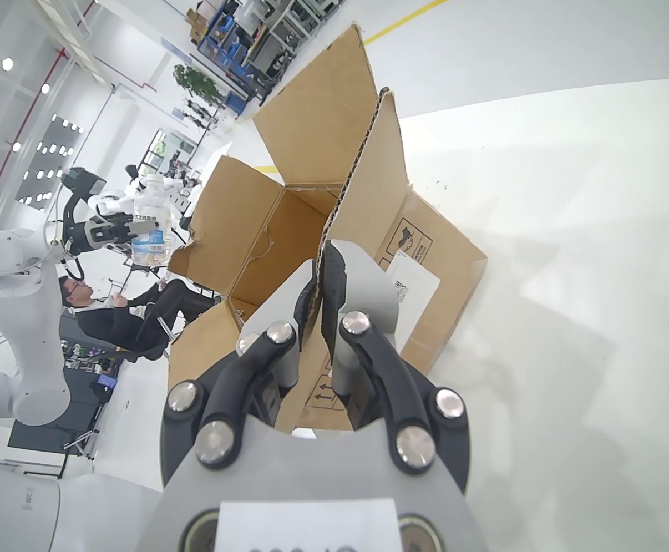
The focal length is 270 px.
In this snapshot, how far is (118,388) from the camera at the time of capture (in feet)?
14.551

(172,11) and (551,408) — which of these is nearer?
(551,408)

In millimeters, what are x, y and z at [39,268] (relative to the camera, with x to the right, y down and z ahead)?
(-523, -12, 419)

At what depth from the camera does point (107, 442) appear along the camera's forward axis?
150.54 inches

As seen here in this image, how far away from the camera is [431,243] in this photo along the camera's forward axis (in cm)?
22.9

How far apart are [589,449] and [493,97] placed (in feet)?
4.705

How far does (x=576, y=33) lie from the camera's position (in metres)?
0.941

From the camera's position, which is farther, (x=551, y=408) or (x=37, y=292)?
(x=37, y=292)

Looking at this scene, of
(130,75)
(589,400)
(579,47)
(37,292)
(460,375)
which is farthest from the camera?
(130,75)

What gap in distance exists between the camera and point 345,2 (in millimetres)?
3393

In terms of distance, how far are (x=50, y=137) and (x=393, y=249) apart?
8187mm

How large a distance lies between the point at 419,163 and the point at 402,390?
0.476 metres

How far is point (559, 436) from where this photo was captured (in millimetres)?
222

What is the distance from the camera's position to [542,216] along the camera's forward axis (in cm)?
29.5

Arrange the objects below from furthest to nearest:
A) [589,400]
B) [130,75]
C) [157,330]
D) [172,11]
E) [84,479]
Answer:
[130,75], [172,11], [157,330], [84,479], [589,400]

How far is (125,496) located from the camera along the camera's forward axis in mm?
366

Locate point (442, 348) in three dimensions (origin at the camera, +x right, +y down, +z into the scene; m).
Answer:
(0.120, 0.081, 0.304)

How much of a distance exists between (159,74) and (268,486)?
7.817 metres

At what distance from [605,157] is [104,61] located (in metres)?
8.148

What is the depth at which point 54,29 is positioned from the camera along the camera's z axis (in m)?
3.778

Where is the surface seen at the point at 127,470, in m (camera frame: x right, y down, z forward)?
(-2.376, 2.245, 2.872)

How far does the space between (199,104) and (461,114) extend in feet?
22.804
